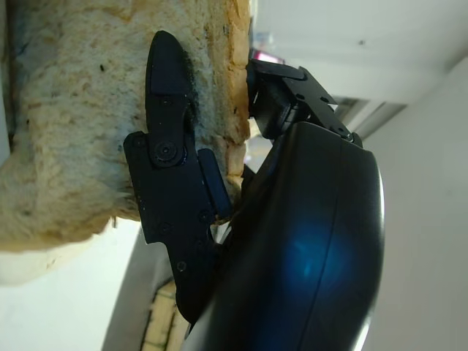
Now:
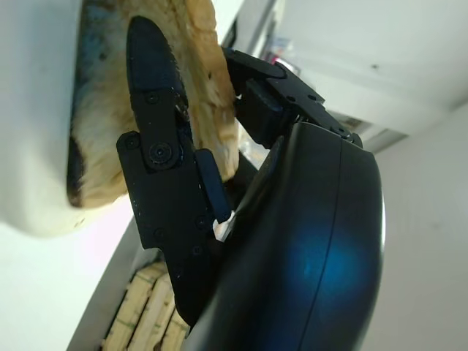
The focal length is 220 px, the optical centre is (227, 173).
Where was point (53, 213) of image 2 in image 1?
[19, 257]
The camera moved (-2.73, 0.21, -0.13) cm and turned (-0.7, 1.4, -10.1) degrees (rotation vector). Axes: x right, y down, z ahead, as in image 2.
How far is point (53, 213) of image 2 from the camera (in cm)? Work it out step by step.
Match in image 1: (19, 257)
Lens distortion: too large to triangulate
Depth ≈ 10.5 cm
